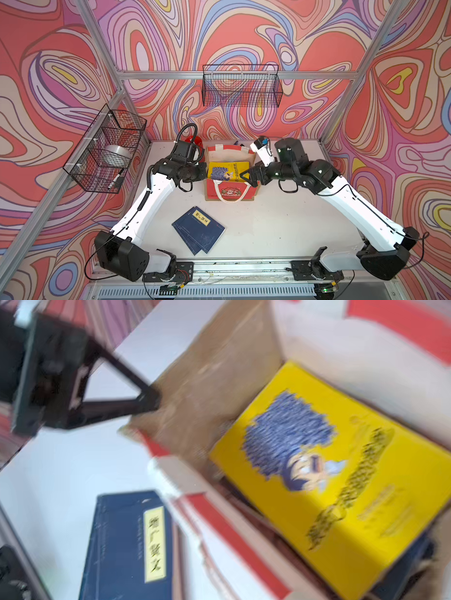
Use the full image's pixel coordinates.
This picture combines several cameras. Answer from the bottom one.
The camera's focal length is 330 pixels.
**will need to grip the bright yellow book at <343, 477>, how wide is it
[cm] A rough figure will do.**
15 cm

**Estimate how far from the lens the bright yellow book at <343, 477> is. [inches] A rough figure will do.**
12 in

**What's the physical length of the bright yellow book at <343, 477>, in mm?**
207 mm

